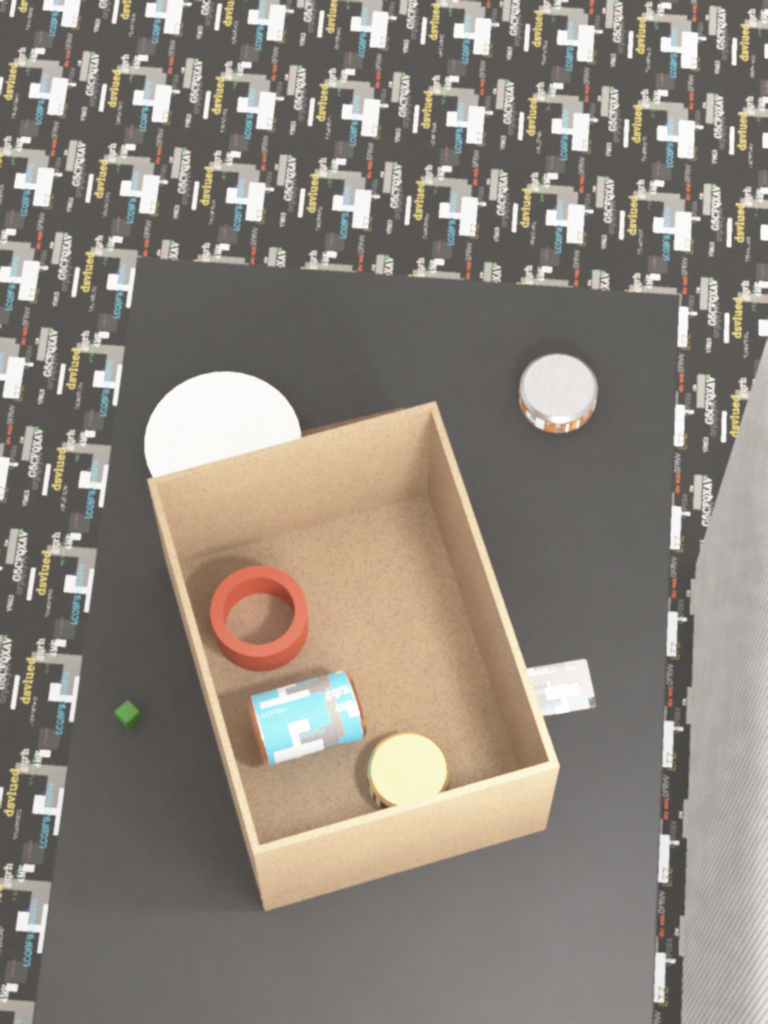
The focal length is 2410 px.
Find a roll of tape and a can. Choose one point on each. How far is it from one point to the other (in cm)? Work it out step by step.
Roll of tape: pixel (259, 585), depth ≈ 256.5 cm
Can: pixel (558, 392), depth ≈ 264.5 cm
Gap in the image plane ≈ 38.5 cm
Depth gap = 264.5 - 256.5 = 8.0 cm
Straight-line distance = √(gap in the image plane² + depth gap²) = √(38.5² + 8.0²) = 39.3 cm
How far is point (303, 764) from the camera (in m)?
2.51
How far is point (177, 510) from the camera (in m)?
2.48
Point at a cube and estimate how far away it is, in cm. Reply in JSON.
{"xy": [128, 714], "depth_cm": 251.7}
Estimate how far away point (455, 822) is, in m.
2.36
